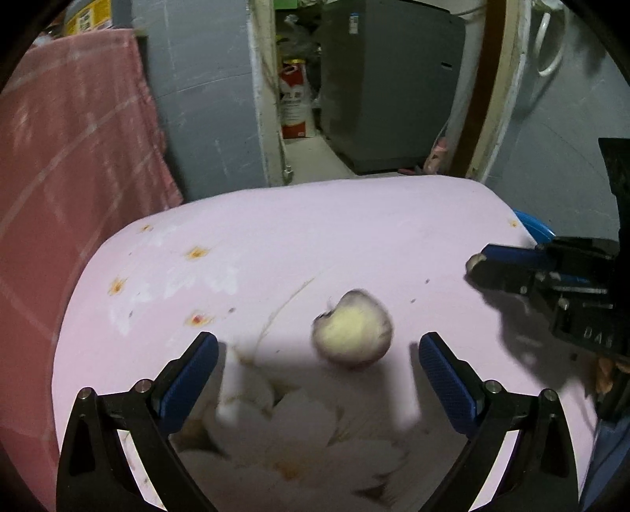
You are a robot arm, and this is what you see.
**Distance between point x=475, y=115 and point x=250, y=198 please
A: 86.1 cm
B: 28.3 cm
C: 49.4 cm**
A

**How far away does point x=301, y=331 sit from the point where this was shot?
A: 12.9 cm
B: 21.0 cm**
A

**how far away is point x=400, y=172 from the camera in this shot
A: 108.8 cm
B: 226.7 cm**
A

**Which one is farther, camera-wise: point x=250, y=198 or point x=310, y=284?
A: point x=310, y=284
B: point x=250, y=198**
B

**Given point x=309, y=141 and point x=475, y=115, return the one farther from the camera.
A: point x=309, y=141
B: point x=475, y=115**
A

